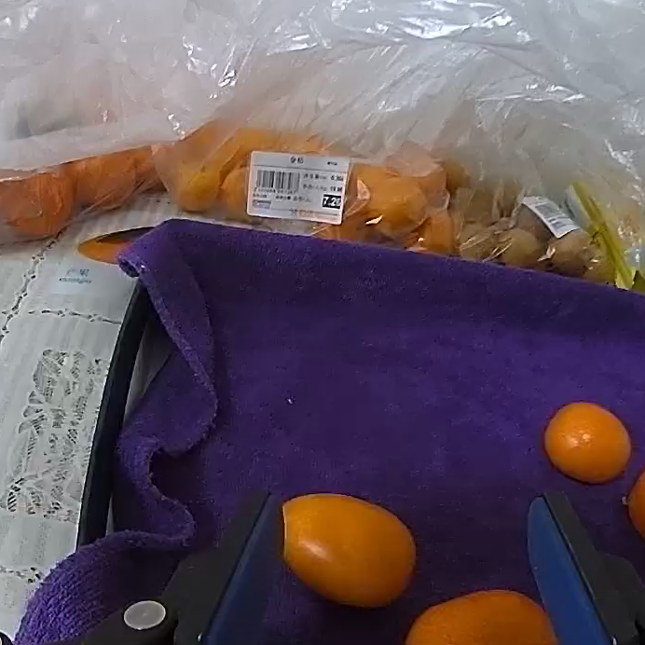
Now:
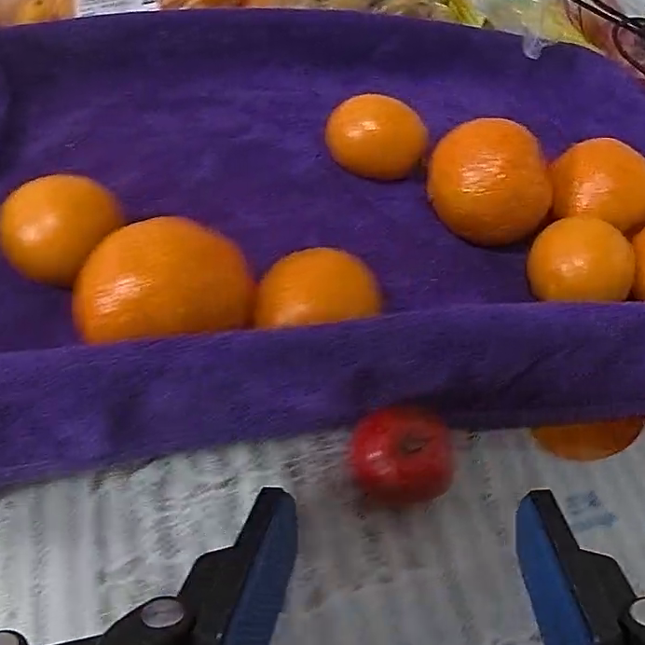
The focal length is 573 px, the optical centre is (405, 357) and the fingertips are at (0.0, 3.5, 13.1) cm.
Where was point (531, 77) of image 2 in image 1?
out of view
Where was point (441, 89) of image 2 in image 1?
[605, 355]
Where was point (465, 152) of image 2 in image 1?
out of view
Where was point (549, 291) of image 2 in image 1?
out of view
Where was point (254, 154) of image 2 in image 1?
[474, 442]
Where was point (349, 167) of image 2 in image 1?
[562, 468]
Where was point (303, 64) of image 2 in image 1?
[490, 321]
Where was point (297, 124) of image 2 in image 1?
[501, 403]
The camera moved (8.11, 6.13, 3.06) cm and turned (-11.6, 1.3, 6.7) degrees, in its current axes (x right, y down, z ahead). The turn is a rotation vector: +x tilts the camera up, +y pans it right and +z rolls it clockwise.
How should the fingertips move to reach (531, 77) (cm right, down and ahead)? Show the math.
Same point in image 1: out of view, so can't triangulate
Depth ≈ 28.0 cm
Right of the camera ≈ 6.9 cm
Down from the camera ≈ -15.2 cm
From the fingertips = (right, down, depth) − fingertips = (6.9, -15.2, 28.0) − (0.0, 3.5, 13.1) = (6.9, -18.7, 14.9) cm
Would the fingertips close on that exact spot? no
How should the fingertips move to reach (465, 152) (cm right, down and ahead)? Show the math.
Same point in image 1: out of view, so can't triangulate
Depth ≈ 17.4 cm
Right of the camera ≈ 1.9 cm
Down from the camera ≈ -6.5 cm
From the fingertips = (right, down, depth) − fingertips = (1.9, -6.5, 17.4) − (0.0, 3.5, 13.1) = (1.9, -10.0, 4.3) cm
Would the fingertips close on that exact spot? no
